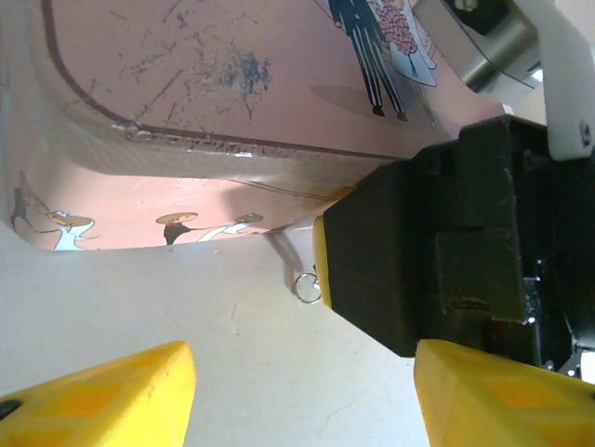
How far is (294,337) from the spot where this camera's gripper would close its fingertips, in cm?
8.7

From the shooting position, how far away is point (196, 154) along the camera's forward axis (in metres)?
0.07

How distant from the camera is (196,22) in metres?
0.08

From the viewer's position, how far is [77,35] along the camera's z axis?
0.07 meters

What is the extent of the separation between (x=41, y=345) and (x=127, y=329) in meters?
0.03

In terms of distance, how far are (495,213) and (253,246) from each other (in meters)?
0.12

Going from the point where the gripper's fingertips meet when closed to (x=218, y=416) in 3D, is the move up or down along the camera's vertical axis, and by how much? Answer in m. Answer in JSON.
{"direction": "down", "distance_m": 0.041}

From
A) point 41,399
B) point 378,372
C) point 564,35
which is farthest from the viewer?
point 378,372

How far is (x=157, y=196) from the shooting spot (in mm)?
96

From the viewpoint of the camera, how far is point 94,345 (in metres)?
0.12

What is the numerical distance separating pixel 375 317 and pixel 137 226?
0.08 metres

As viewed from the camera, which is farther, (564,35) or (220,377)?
(220,377)

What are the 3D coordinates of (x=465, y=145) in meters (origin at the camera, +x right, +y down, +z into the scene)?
(0.038, -0.017, 0.082)

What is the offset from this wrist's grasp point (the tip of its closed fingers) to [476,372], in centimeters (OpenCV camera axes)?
(3.3, -0.6, -2.2)

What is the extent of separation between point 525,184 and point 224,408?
132mm

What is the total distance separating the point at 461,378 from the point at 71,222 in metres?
0.10

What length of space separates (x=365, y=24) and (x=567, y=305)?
0.375 ft

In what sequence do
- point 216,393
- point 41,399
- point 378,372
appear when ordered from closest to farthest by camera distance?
point 41,399, point 216,393, point 378,372

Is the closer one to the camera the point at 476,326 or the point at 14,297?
the point at 476,326

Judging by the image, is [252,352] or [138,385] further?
[252,352]

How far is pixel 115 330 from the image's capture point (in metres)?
0.13

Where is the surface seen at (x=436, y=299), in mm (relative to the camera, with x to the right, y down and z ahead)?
(40, 22, 106)

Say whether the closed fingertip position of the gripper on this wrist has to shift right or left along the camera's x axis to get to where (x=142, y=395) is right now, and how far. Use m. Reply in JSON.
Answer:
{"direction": "left", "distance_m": 0.030}

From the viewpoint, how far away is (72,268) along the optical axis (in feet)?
0.41

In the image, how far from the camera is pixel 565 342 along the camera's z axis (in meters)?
0.09

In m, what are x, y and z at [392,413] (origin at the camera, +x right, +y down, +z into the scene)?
(0.054, 0.108, 0.206)

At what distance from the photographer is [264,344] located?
0.17m
